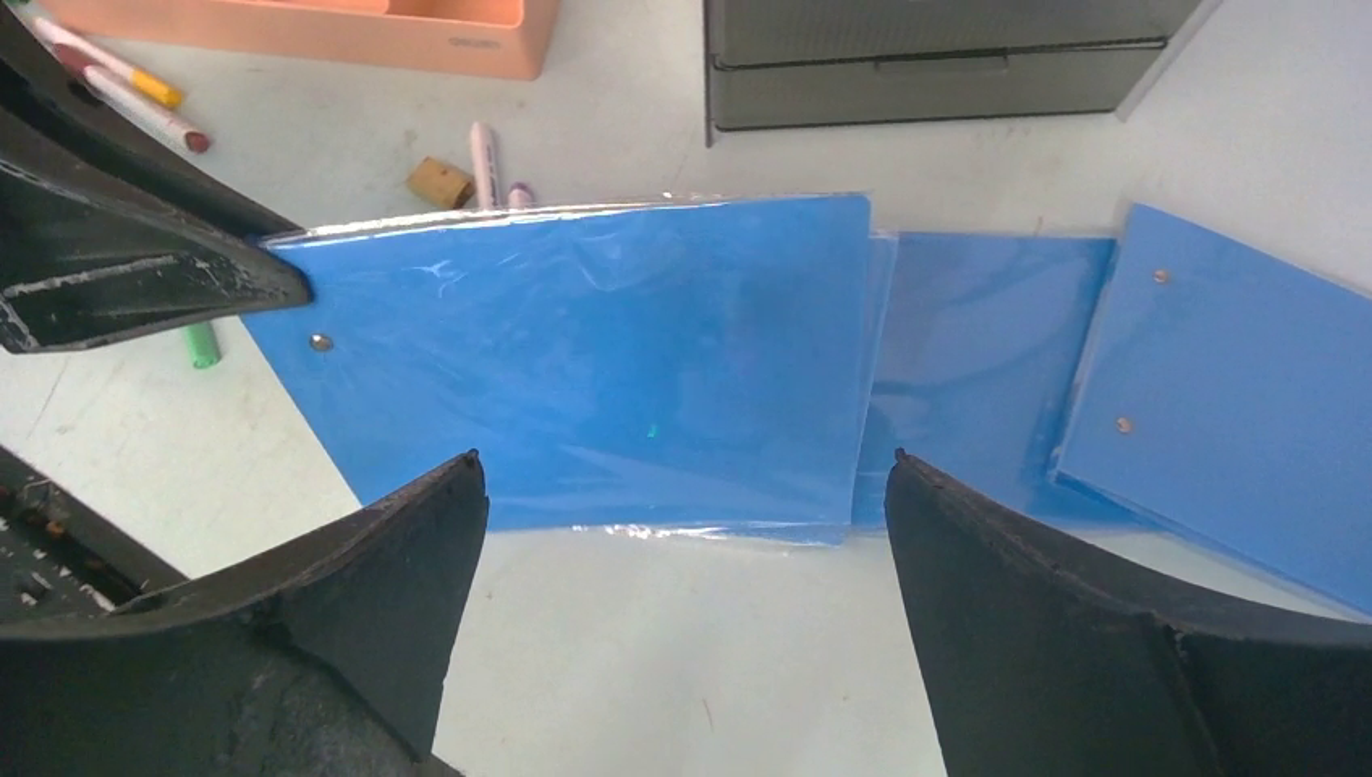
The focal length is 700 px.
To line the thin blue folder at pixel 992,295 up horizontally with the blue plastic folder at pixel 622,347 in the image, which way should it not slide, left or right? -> right
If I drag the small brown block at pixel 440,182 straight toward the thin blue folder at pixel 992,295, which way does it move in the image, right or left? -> right
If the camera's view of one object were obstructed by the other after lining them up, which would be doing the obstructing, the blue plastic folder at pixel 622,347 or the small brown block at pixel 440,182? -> the blue plastic folder
